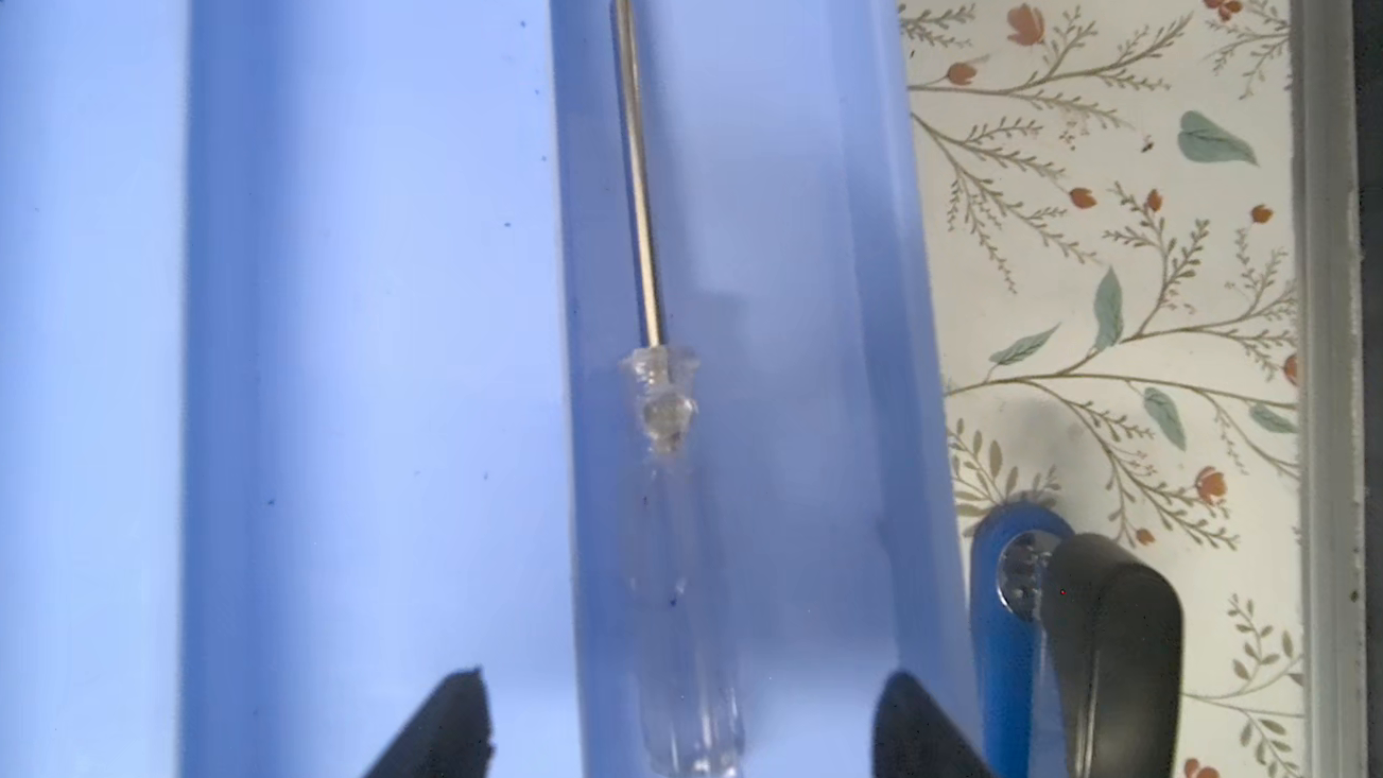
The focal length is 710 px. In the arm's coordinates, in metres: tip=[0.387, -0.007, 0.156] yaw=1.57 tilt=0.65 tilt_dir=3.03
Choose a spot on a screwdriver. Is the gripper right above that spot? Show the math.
Screwdriver: at (679, 554)
Spot straight below the gripper: (658, 641)
Error right in the image ≈ 0.003 m
Error up in the image ≈ 0.015 m
Image right, in the arm's axes = (cos(yaw), sin(yaw)) = (cos(1.57), sin(1.57)) = (0.001, 1.000)
Image up, in the arm's axes = (-sin(yaw), cos(yaw)) = (-1.000, 0.001)
Move = error right * image right + error up * image up = 0.003 * (0.001, 1.000) + 0.015 * (-1.000, 0.001) = (-0.015, 0.003) m
Goal = tip + move = (0.387, -0.007) + (-0.015, 0.003) = (0.372, -0.004) m
Distance to move = sqrt((-0.015)^2 + 0.003^2) = 0.015 m
Lined up (within 0.02 m)? 0.015 < 0.02, so yes
